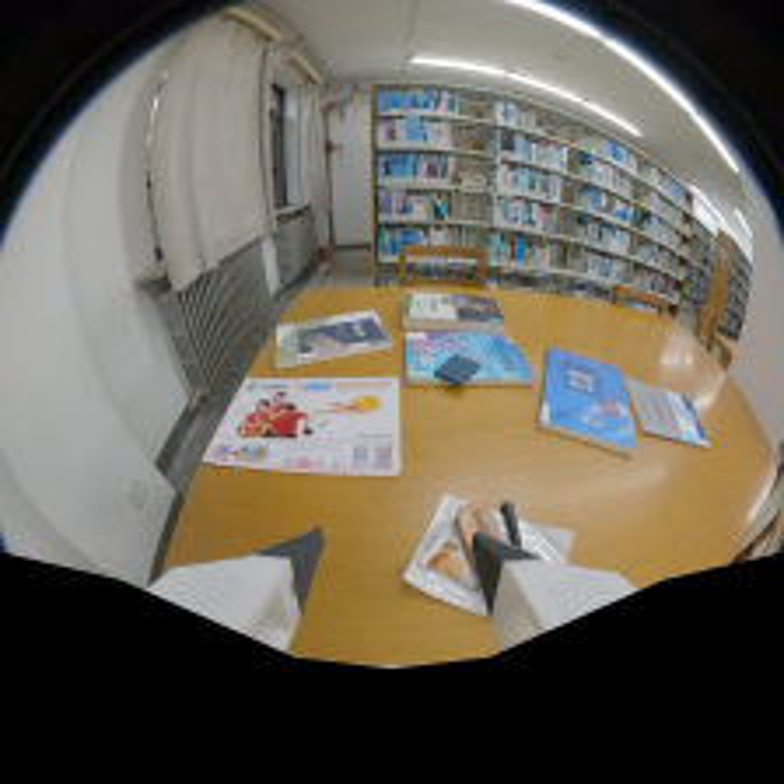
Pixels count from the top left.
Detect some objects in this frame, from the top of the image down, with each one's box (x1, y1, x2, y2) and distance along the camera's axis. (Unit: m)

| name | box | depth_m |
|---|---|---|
| metal radiator | [136, 206, 318, 406] | 1.550 |
| wooden chair | [399, 245, 486, 287] | 1.204 |
| blue book | [406, 332, 536, 385] | 0.608 |
| blue book | [539, 346, 637, 455] | 0.512 |
| dark blue square object | [434, 354, 480, 385] | 0.564 |
| white poster with people | [203, 378, 399, 476] | 0.483 |
| packaged bread | [455, 504, 508, 570] | 0.326 |

